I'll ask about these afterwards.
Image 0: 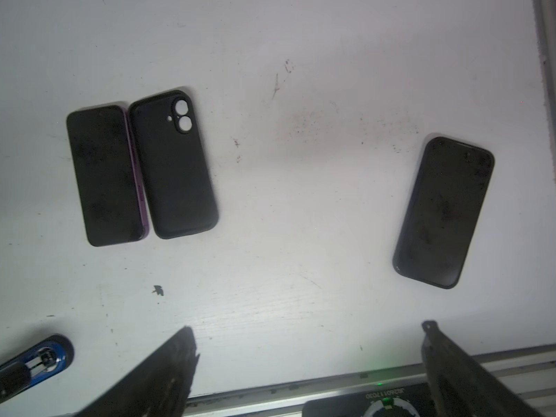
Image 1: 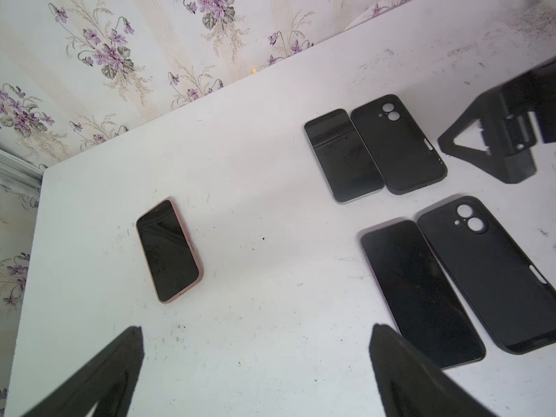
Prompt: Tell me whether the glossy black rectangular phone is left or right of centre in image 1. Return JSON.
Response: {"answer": "left"}

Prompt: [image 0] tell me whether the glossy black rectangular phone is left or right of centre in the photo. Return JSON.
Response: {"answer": "left"}

